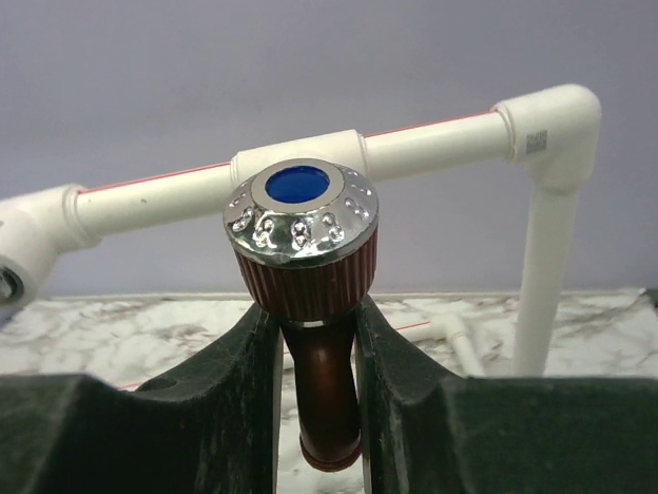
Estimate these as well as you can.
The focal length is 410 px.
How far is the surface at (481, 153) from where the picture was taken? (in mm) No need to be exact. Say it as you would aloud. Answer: one hundred ninety-seven millimetres
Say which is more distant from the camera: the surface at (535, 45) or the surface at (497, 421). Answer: the surface at (535, 45)
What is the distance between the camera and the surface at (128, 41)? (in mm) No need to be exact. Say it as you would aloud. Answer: five hundred ten millimetres
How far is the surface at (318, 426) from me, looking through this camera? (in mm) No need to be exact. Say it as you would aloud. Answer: one hundred twenty-three millimetres
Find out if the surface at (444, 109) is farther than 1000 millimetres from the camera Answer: no
